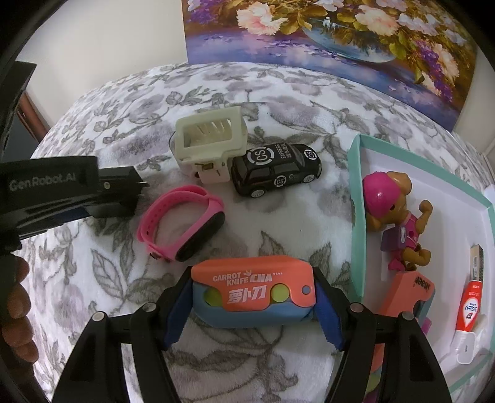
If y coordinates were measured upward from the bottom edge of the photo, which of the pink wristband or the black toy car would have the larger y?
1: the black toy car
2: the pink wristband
1
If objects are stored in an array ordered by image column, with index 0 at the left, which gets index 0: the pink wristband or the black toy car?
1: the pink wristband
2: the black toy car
1
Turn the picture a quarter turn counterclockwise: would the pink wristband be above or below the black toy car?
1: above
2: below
2
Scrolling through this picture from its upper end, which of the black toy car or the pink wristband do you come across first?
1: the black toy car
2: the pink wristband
1
